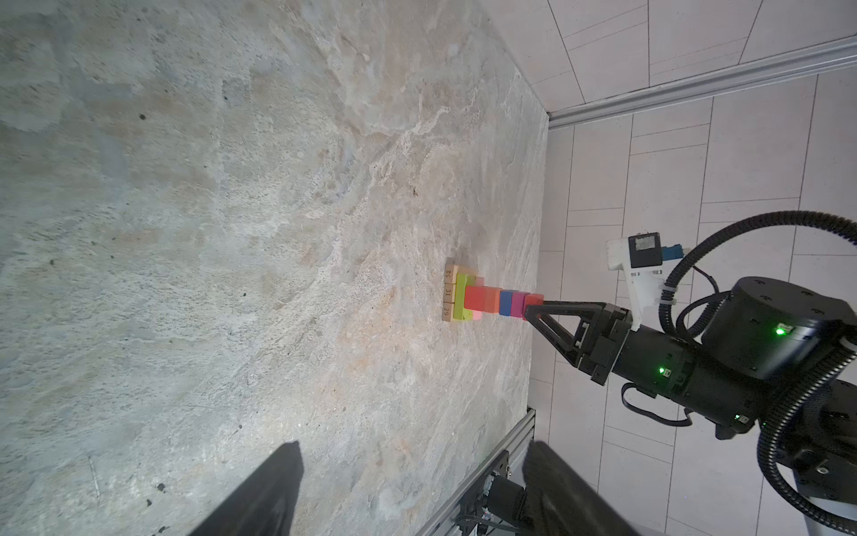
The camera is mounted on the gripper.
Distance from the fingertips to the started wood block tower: 325 mm.
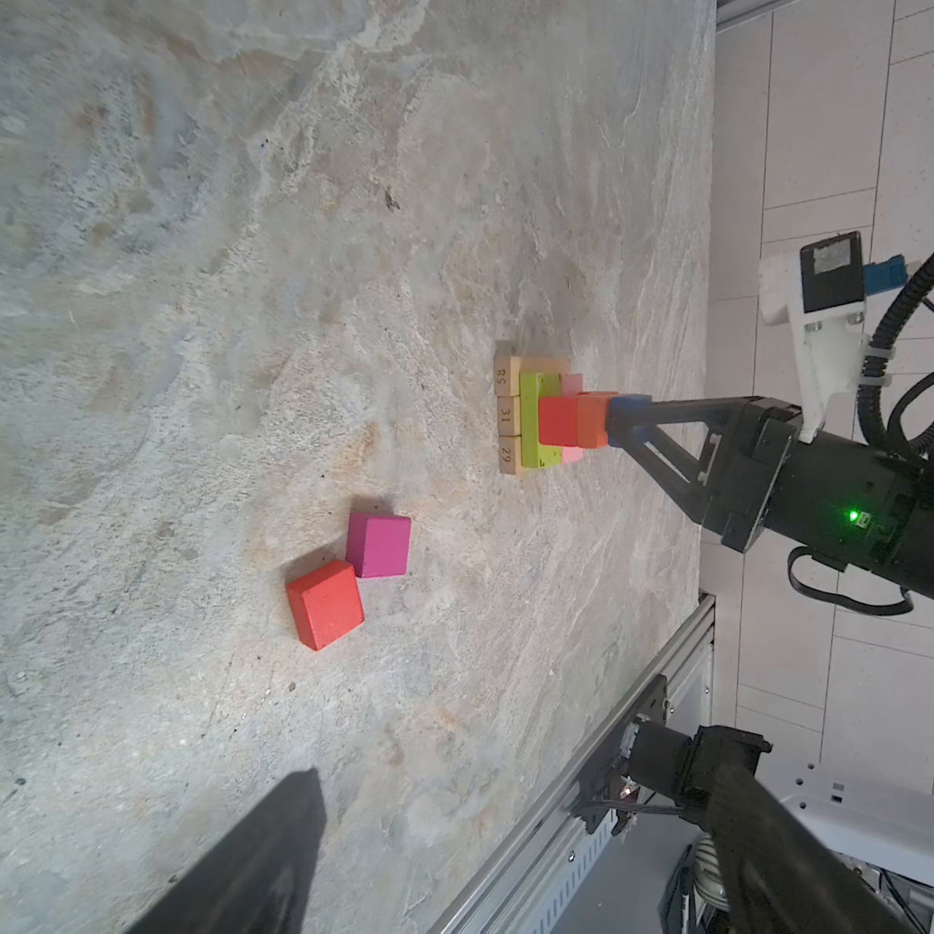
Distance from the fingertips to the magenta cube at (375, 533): 194 mm.
